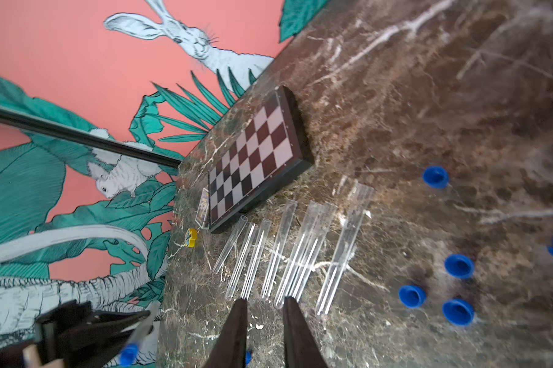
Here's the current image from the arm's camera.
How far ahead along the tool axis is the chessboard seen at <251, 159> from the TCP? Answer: around 295 mm
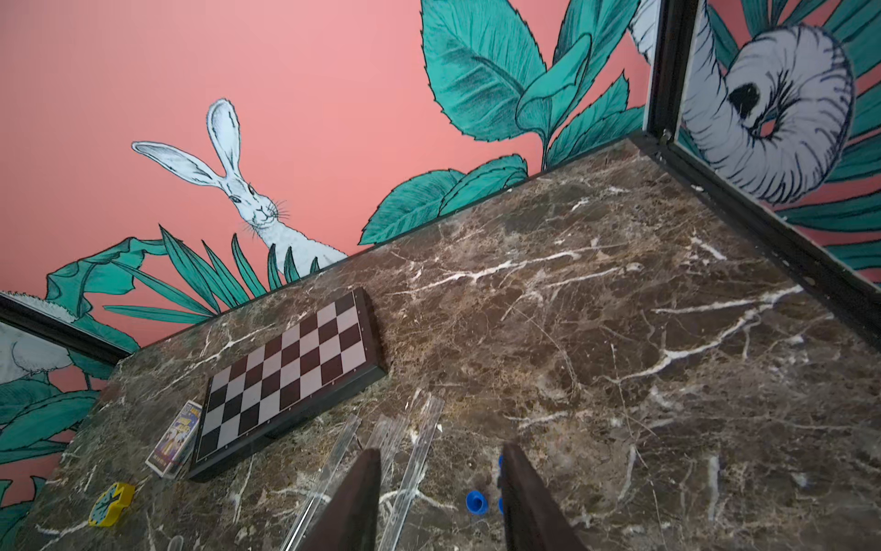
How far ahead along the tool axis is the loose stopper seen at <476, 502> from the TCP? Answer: around 101 mm
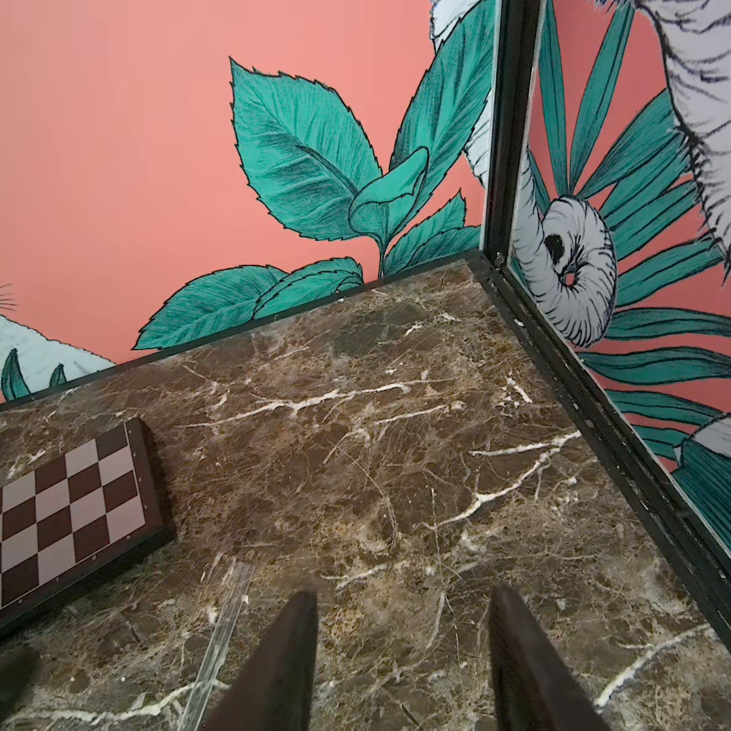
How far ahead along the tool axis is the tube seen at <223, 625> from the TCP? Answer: around 170 mm
